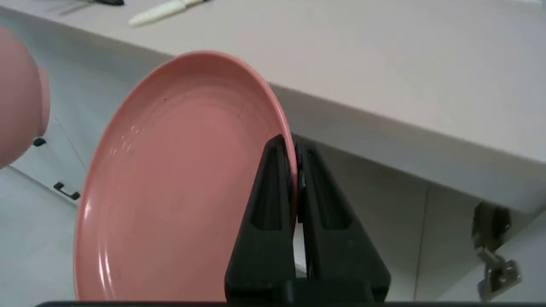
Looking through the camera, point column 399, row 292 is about 46.5 centimeters away.
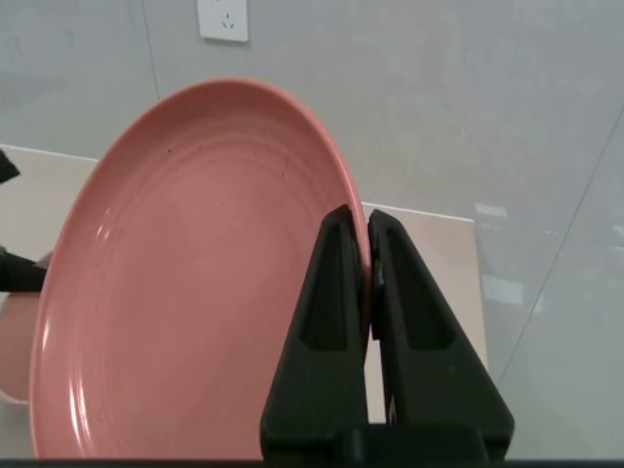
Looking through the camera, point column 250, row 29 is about 69.1 centimeters away.
